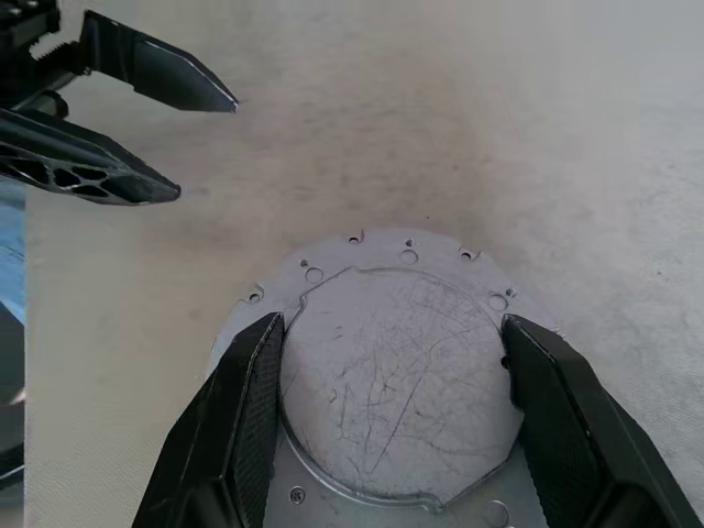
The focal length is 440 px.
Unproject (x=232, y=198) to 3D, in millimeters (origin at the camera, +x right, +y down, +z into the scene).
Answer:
(-55, -30, 208)

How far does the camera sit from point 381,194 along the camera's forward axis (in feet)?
0.660

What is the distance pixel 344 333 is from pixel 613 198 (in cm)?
14.7

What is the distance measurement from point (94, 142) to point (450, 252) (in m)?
0.119

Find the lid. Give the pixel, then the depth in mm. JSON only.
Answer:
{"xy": [395, 378], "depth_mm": 95}

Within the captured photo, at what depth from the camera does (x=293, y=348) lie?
101 millimetres

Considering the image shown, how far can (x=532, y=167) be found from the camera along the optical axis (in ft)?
0.661

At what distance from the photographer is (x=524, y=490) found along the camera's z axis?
0.279 ft

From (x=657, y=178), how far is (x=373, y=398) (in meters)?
0.175

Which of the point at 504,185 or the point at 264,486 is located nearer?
the point at 264,486

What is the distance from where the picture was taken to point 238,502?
2.59 inches

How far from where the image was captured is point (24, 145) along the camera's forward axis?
0.444 ft

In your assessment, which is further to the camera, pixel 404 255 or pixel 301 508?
pixel 404 255

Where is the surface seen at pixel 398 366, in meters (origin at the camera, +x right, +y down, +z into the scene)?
(0.011, 0.023, 0.096)

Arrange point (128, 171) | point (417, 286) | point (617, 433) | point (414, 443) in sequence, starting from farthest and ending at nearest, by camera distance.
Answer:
1. point (128, 171)
2. point (417, 286)
3. point (414, 443)
4. point (617, 433)

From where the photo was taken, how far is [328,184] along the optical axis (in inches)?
8.21

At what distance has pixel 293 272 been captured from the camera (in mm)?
117

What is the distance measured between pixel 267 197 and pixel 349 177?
0.131 ft
